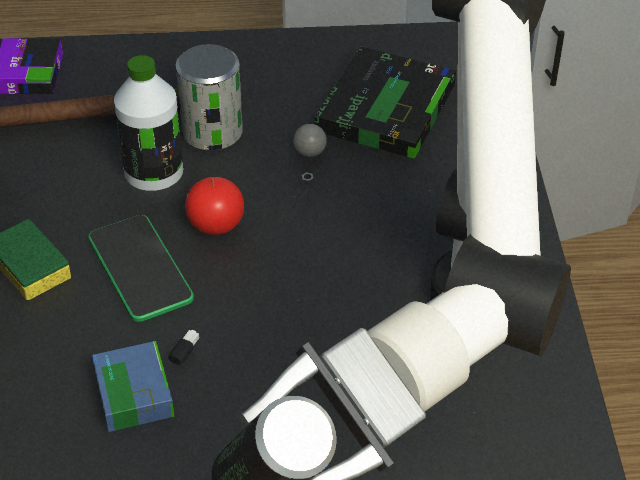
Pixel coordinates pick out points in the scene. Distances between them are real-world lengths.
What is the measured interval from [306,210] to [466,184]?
519mm

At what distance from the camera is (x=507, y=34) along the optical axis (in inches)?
39.39

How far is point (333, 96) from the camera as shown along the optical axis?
1599 millimetres

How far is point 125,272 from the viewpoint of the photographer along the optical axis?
1412mm

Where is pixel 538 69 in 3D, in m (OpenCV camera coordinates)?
(0.405, -0.316, 2.399)

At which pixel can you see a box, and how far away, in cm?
(29, 65), 164.2 cm

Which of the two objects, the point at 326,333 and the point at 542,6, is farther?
the point at 326,333

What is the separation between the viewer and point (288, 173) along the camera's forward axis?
153.8 cm

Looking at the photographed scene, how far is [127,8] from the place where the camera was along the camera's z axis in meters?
3.378

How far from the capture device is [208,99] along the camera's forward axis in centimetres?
150.4

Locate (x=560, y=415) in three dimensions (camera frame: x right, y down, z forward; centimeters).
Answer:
(23.9, 17.4, 128.8)

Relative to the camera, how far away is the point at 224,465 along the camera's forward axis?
34.63 inches

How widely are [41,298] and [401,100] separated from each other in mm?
505

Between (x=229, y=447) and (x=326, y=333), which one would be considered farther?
(x=326, y=333)

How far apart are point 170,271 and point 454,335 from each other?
571 mm

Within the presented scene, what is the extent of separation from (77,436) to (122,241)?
0.856ft

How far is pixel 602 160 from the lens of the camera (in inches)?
103.92

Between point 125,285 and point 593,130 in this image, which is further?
point 593,130
